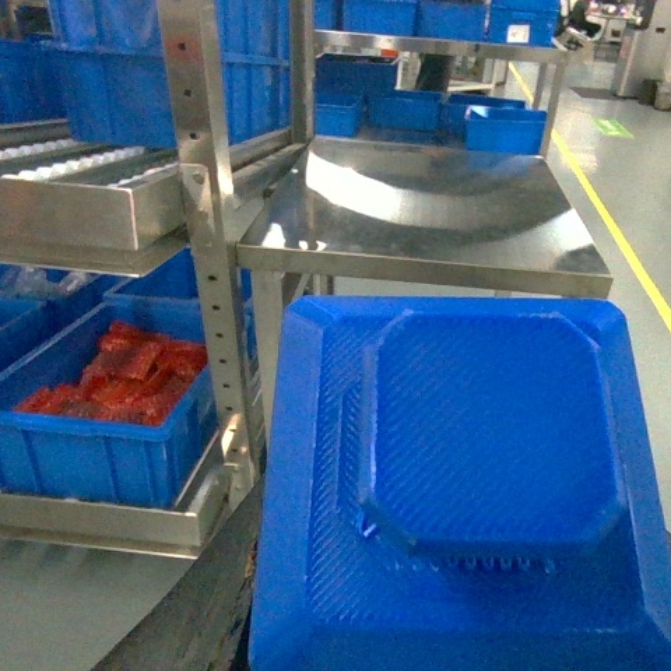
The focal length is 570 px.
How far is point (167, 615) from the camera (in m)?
0.063
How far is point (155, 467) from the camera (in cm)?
91.6
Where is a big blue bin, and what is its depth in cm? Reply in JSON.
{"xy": [422, 408], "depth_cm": 6.4}
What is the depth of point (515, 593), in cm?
6.2
